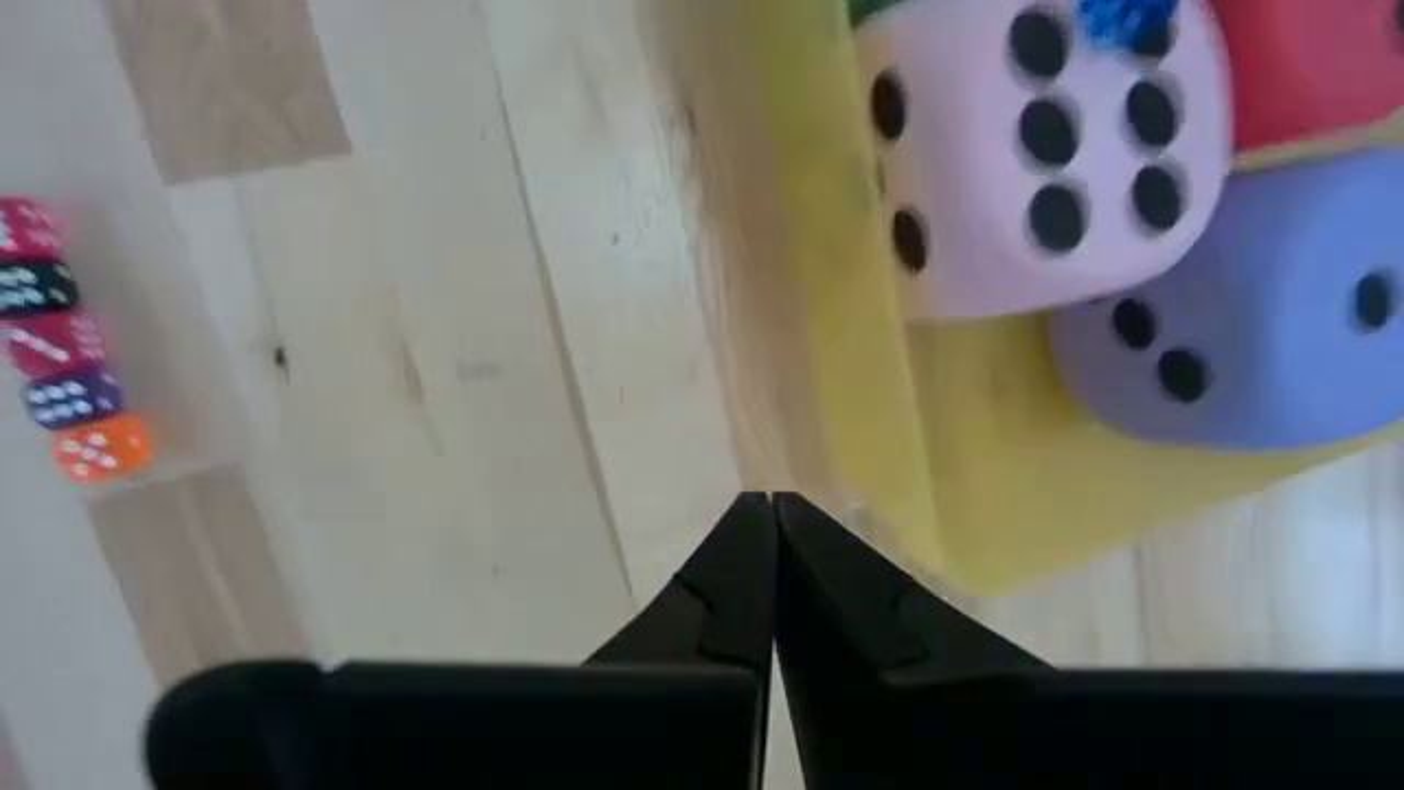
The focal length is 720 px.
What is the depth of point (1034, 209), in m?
0.16
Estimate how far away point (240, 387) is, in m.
0.20
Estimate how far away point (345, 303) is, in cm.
20.0
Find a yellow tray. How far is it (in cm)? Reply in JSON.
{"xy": [1001, 483], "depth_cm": 26.6}
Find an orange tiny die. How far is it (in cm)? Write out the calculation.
Position in the image: (104, 450)
Endpoints: (97, 421), (111, 477)
Apparent size = sqrt((111 - 97)^2 + (477 - 421)^2) = 58 px
Physical size: about 1.4 cm
Depth = focal length * physical size / apparent size = 720 * 1.4 / 58 = 17.4 cm
